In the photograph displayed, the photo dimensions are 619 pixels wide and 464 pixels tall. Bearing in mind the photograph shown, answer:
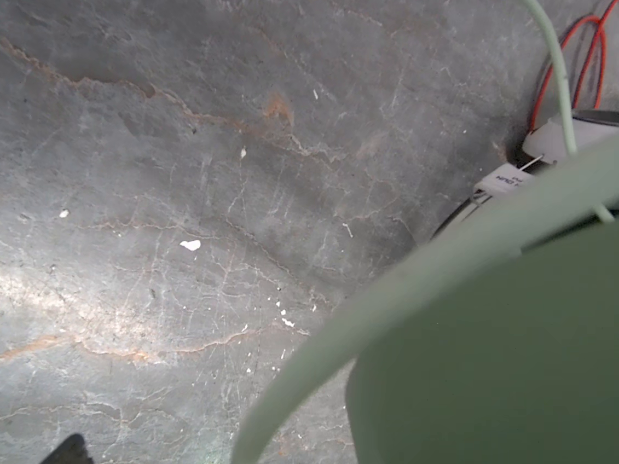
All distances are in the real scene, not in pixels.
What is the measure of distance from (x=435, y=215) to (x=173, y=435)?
0.830 ft

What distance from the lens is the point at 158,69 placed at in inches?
6.09

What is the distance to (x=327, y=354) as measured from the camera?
0.058m

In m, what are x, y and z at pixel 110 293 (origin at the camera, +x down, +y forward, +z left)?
(0.029, 0.171, 0.101)

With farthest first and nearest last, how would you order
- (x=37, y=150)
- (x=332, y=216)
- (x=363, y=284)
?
(x=363, y=284) > (x=332, y=216) > (x=37, y=150)

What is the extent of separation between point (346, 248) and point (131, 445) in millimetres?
185

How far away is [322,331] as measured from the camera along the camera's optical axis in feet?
0.203

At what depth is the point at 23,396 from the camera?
0.158 metres

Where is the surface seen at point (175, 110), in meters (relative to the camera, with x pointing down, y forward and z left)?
(-0.053, 0.165, 0.063)

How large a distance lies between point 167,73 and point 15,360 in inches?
5.71

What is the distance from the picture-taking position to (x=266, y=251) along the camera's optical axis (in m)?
0.226

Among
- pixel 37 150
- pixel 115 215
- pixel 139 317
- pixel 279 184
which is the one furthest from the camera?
pixel 279 184

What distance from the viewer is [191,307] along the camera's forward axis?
8.03 inches

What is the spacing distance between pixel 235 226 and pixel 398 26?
148mm

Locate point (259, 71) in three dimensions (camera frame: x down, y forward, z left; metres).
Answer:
(-0.075, 0.186, 0.027)

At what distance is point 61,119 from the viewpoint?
0.136 metres

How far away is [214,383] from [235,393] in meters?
0.022

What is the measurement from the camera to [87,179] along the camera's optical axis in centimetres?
14.9

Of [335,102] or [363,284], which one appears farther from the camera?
[363,284]

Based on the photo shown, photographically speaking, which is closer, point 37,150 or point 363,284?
point 37,150

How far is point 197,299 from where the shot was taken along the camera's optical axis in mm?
205

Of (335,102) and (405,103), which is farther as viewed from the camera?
(405,103)

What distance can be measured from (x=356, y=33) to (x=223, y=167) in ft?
0.343
